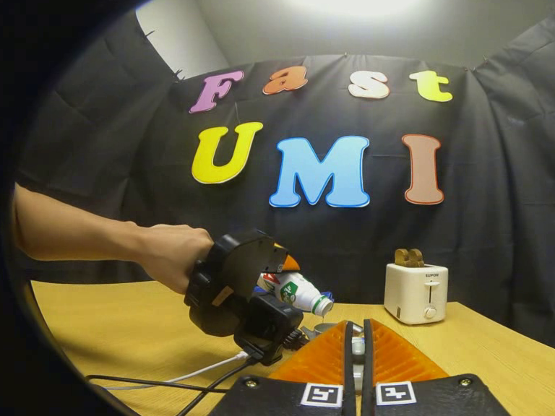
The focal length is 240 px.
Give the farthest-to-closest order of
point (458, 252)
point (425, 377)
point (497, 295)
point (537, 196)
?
point (458, 252), point (497, 295), point (537, 196), point (425, 377)

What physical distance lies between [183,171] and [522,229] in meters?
1.370

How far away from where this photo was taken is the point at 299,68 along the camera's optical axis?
3.607 feet

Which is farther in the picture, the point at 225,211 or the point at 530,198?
the point at 225,211

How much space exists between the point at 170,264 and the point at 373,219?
2.217 feet

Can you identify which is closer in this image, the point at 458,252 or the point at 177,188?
the point at 458,252

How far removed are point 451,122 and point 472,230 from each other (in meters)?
0.534

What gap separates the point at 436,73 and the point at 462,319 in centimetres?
128.6

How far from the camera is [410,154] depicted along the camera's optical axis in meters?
0.724

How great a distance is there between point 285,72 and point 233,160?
699 mm

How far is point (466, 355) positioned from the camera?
0.206m

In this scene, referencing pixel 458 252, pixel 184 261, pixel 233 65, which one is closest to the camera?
pixel 184 261

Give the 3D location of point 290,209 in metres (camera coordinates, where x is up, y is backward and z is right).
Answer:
(-0.007, -0.826, 0.045)

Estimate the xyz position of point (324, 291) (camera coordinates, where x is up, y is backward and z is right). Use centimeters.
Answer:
(-33.0, -74.0, 14.9)

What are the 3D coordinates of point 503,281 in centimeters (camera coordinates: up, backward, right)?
(-26.3, -41.6, 68.3)

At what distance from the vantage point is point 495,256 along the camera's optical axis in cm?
46.9

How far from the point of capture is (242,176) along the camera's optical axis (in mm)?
920

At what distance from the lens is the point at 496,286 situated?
1.416ft

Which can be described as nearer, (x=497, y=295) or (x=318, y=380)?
(x=318, y=380)

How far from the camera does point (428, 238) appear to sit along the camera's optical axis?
0.647 m

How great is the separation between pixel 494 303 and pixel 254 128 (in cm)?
123.0

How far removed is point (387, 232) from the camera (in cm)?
70.1

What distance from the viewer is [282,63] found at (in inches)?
45.57
